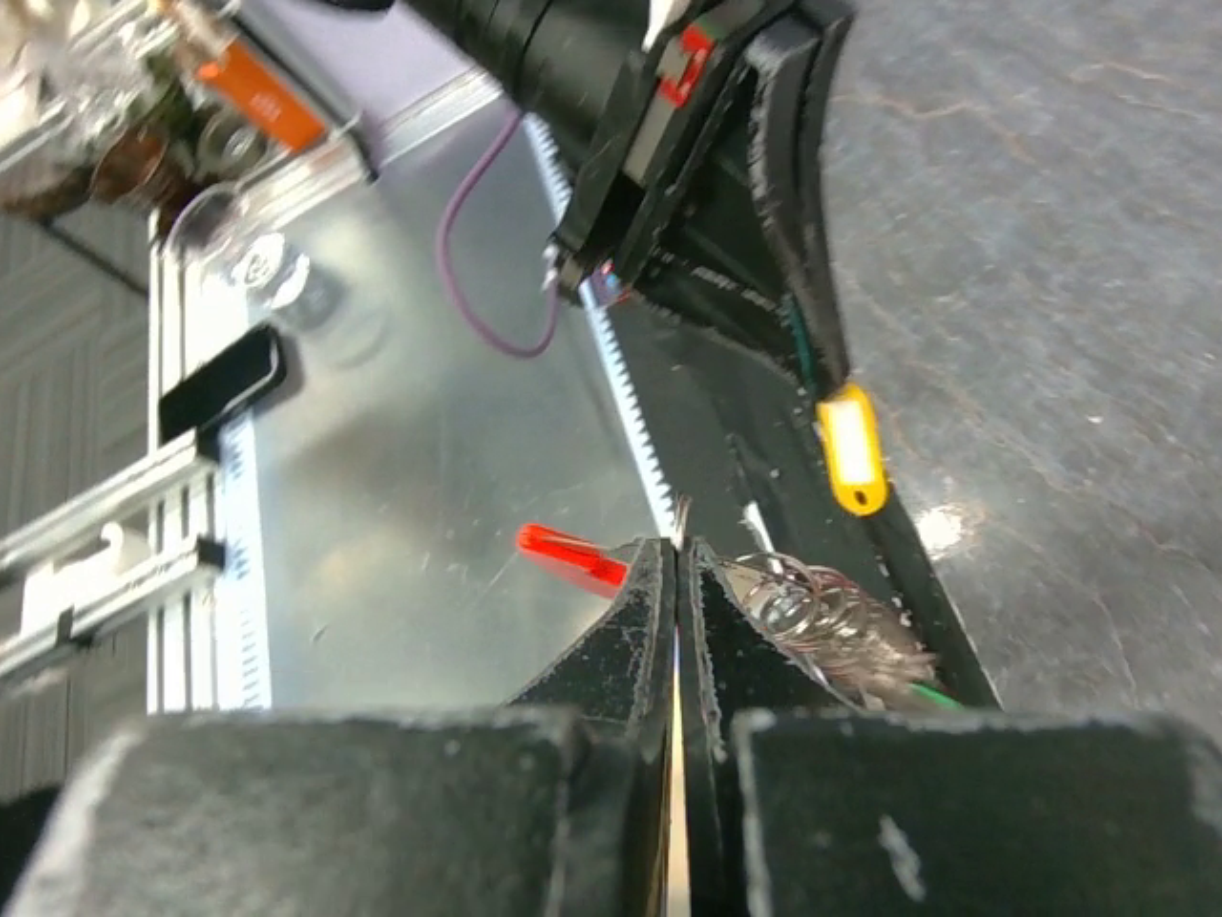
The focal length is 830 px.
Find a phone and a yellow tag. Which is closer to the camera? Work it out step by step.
Phone: at (237, 377), depth ≈ 76.1 cm
Yellow tag: at (844, 411), depth ≈ 28.7 cm
Depths: 28.7 < 76.1
Closer: yellow tag
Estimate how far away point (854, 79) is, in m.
0.65
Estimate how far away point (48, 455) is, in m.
2.21
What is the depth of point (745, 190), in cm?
23.9
